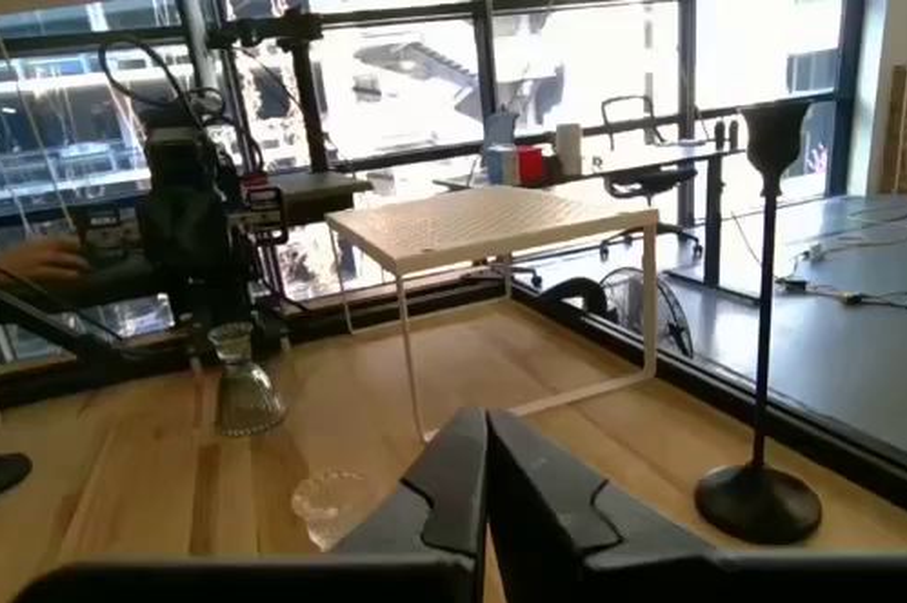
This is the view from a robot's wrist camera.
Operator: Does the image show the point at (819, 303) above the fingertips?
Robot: Yep.
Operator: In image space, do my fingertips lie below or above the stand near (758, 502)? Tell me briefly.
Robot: The fingertips appear above the stand near (758, 502) in the photo.
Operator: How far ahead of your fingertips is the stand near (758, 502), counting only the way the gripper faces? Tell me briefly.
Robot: 0.192 m ahead.
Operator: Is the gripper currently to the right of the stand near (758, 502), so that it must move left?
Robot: nope
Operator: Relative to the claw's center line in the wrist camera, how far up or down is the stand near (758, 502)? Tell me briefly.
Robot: Looks like 0.162 m down.
